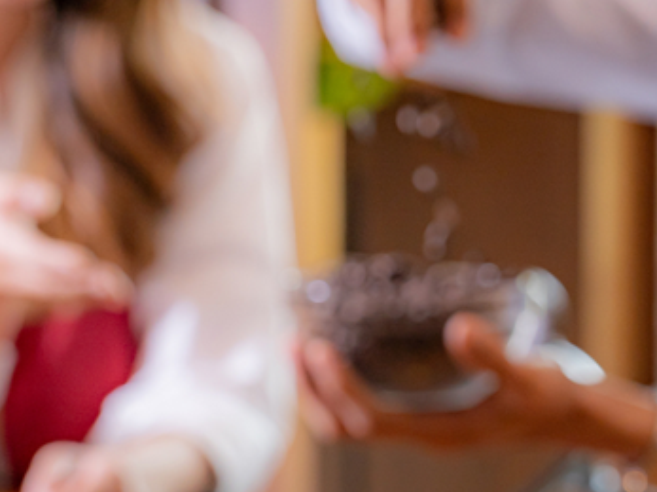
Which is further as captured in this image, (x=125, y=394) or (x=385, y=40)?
(x=125, y=394)

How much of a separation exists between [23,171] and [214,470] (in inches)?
20.4

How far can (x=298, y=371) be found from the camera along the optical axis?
1.16 meters

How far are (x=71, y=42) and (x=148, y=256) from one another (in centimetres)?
28

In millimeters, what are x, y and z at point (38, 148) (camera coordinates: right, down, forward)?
(-368, -124, 1678)

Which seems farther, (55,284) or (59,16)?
(59,16)

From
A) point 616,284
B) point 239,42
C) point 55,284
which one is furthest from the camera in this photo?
point 616,284

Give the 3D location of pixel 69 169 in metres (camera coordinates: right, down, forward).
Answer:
(-0.33, -0.10, 1.68)

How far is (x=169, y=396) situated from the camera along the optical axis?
1528 mm

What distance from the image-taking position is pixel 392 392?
1.13 meters

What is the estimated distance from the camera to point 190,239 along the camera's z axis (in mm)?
1674

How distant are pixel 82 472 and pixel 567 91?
2.29 ft

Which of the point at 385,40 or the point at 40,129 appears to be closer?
the point at 385,40

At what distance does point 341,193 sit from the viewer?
2.21m

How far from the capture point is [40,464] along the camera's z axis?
132cm

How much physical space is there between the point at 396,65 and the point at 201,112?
0.62 m

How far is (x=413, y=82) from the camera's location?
85.1 inches

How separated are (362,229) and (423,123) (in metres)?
0.23

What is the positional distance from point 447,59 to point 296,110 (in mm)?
708

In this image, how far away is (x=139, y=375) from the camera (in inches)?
65.5

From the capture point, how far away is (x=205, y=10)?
208 centimetres

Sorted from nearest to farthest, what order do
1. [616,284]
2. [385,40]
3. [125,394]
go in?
[385,40] < [125,394] < [616,284]

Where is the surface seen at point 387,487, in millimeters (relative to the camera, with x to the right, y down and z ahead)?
(100, 410, 2224)
